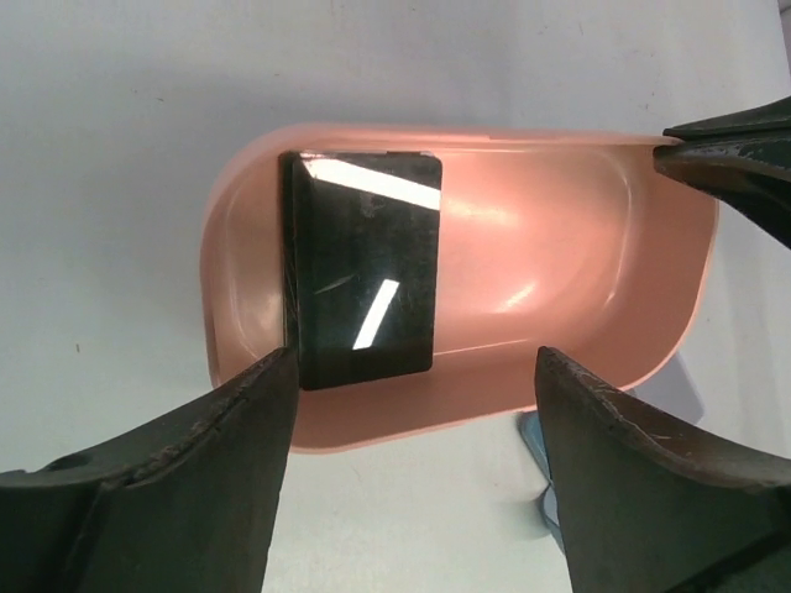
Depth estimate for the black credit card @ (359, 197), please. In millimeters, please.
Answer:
175 millimeters
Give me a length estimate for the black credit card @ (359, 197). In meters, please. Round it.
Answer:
0.08 meters
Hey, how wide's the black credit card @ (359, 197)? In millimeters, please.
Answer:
54 millimeters
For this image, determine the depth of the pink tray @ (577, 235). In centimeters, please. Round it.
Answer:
22 centimeters
